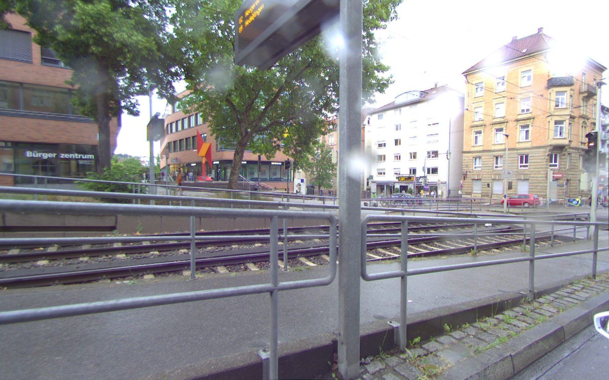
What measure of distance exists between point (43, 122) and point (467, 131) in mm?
51756

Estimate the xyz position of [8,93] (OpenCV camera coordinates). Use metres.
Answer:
(-22.28, -7.11, 23.34)

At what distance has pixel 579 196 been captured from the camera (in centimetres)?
3870

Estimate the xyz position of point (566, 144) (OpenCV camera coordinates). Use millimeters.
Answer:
(34160, -6106, 41106)

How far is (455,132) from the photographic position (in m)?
54.2

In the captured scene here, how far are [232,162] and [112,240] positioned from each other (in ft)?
36.4

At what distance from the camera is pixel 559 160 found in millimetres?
40651

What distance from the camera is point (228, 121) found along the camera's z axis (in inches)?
920

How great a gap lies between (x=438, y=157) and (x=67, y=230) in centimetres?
5416

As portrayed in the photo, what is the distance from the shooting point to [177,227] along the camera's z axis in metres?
10.0

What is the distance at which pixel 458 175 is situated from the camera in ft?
181

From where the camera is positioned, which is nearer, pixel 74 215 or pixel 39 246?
pixel 39 246

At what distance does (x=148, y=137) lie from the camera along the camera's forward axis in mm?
11089

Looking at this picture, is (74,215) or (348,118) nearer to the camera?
(348,118)

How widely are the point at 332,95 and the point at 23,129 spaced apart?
2676cm

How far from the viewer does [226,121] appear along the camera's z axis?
22456 millimetres

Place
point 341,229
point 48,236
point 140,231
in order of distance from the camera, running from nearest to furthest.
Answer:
point 48,236, point 140,231, point 341,229

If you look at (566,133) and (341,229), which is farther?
(566,133)

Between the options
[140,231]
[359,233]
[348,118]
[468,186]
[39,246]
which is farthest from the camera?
[468,186]

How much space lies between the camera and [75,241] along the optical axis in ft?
25.6

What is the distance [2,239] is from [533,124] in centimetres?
5180

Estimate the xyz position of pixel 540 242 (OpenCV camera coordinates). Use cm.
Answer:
(795, 164, 1062)

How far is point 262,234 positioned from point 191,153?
139ft
